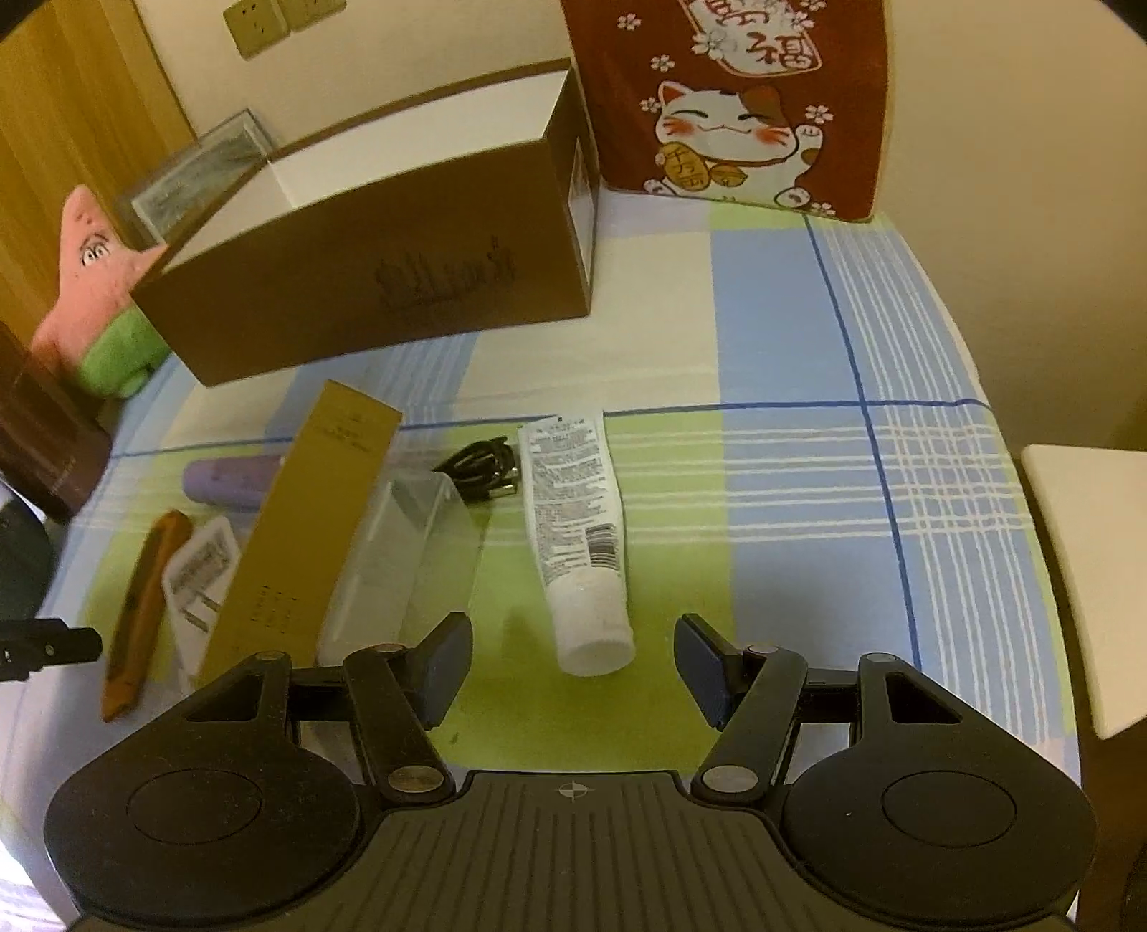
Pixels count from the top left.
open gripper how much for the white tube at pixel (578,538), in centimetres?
3.7 cm.
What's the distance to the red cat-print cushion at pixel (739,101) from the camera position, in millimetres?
289 mm.
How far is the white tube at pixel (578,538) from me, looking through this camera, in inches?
8.4 in.
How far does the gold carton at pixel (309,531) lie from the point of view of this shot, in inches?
6.8 in.
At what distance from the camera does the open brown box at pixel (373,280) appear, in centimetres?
29.3 cm.
